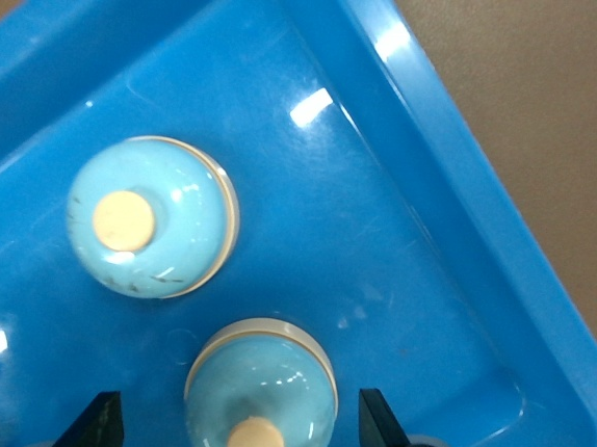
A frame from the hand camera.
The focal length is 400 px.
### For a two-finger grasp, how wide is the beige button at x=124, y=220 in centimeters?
2.1

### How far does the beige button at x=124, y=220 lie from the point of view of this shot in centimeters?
13.0

